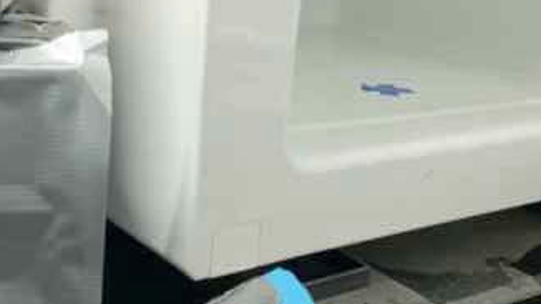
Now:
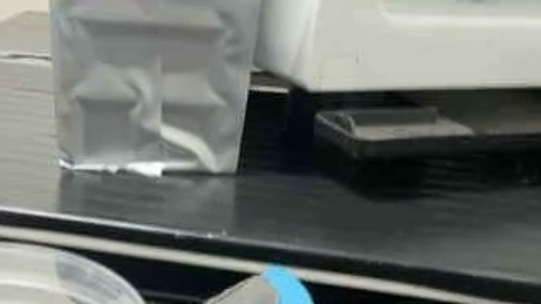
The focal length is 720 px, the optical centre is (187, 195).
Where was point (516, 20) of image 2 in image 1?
[457, 138]
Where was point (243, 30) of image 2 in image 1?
[84, 212]
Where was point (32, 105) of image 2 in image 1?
out of view
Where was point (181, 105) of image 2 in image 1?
out of view
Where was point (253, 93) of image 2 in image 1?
[116, 222]
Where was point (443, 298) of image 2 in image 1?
out of view
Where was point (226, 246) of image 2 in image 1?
out of view
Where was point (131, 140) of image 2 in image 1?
out of view
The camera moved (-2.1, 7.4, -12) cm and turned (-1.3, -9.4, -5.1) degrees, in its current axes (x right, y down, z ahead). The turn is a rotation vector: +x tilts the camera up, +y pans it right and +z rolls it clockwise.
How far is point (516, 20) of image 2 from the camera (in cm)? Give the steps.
Same point in image 1: (457, 138)
Lens distortion: small
Without the rotation = (457, 138) rotated by (1.3, 9.4, 5.1) degrees = (608, 148)
Shift in y = 148 - 20 = 128 px
Pixels from centre = 148 - 195 = -47 px
Depth = (focal length * move down - pixels from centre * move ahead) / shift = (720 * 7.4 - (-47) * (-12)) / 128 = (5328 - 564) / 128 = 4764 / 128 = 37.2 cm
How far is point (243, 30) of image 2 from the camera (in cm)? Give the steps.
Same point in image 1: (84, 212)
Lens distortion: small
Without the rotation = (84, 212) rotated by (1.3, 9.4, 5.1) degrees = (202, 192)
Shift in y = 192 - 30 = 162 px
Pixels from centre = 192 - 195 = -3 px
Depth = (focal length * move down - pixels from centre * move ahead) / shift = (720 * 7.4 - (-3) * (-12)) / 162 = (5328 - 36) / 162 = 5292 / 162 = 32.7 cm
